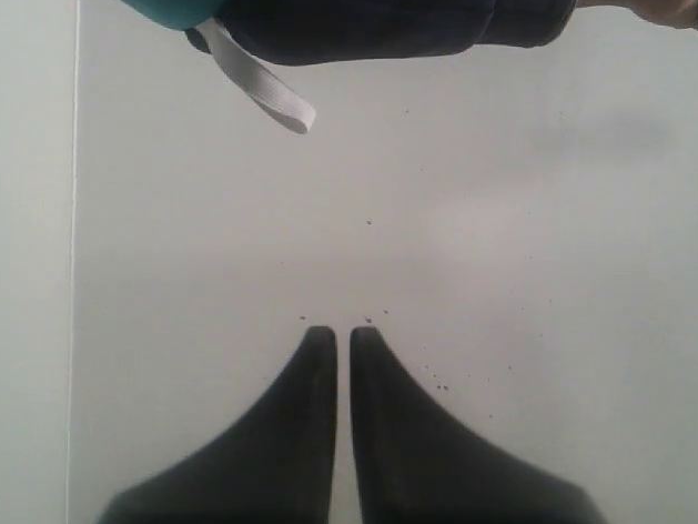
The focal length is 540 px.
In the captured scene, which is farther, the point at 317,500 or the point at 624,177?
the point at 624,177

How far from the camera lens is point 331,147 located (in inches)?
30.50

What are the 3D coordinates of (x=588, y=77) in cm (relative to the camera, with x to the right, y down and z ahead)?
(34.1, -26.3, 77.5)

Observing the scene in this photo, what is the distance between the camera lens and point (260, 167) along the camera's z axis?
30.49 inches

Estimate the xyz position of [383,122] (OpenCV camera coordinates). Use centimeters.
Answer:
(4.9, -20.0, 77.6)

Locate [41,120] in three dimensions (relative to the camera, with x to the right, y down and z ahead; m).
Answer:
(-0.401, -0.185, 0.709)

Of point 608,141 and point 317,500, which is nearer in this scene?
point 317,500

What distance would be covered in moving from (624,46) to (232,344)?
696 millimetres

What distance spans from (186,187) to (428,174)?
0.345 meters

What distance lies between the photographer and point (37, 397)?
69.9cm

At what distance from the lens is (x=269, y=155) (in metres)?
0.775

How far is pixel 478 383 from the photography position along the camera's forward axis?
0.754 m

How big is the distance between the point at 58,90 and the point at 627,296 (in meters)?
0.827

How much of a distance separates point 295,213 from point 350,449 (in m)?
0.324

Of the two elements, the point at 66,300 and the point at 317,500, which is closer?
the point at 317,500

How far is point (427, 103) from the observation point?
77.6cm

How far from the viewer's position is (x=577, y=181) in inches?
30.22

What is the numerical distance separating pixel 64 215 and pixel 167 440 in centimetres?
33.6

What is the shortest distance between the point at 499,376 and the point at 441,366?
80 millimetres

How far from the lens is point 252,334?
0.761 meters

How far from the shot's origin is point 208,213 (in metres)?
0.772
